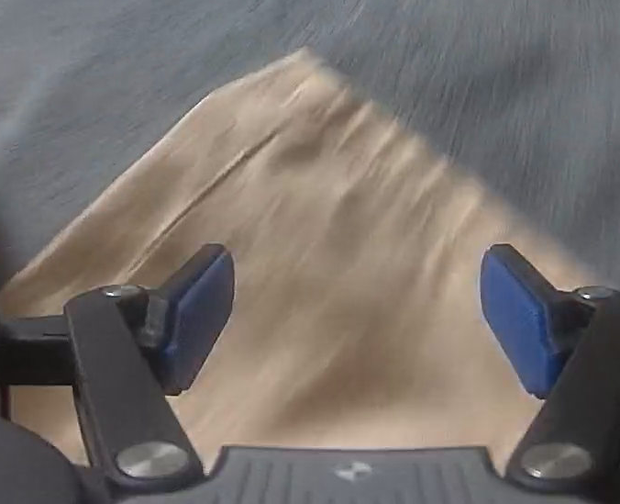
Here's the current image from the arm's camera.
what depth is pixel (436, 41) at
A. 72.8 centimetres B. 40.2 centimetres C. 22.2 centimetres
C.

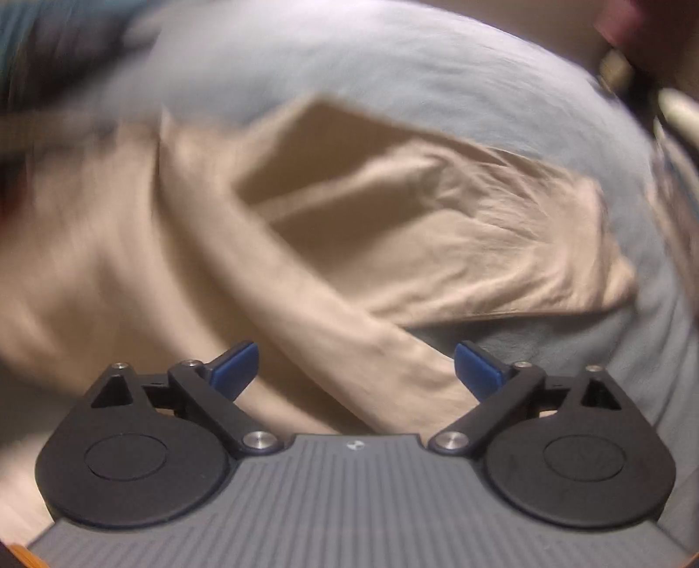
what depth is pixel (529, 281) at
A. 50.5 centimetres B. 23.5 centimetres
B.

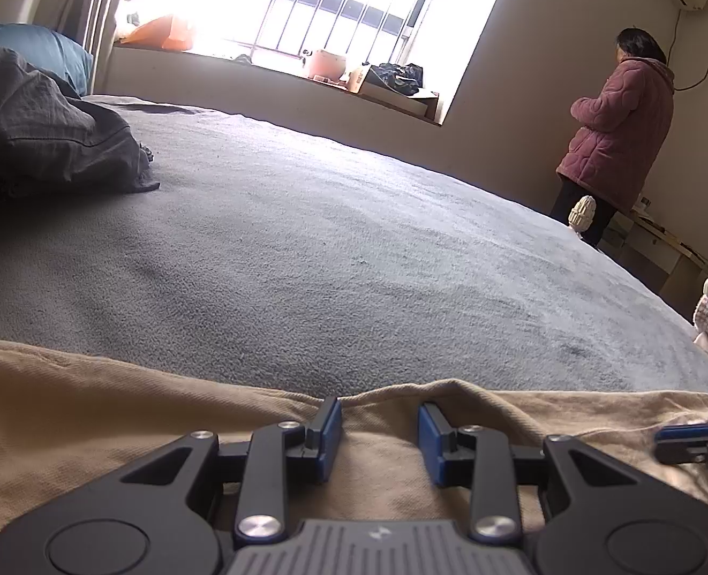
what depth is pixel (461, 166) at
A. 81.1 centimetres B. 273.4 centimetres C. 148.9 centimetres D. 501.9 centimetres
C.

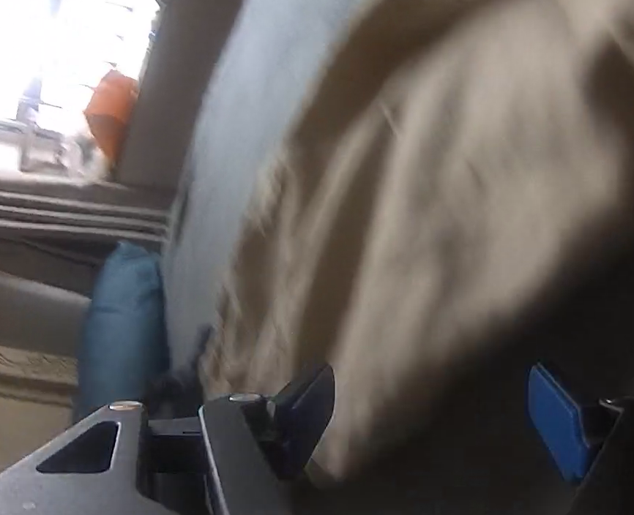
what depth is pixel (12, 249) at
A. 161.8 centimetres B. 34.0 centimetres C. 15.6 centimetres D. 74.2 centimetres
A.

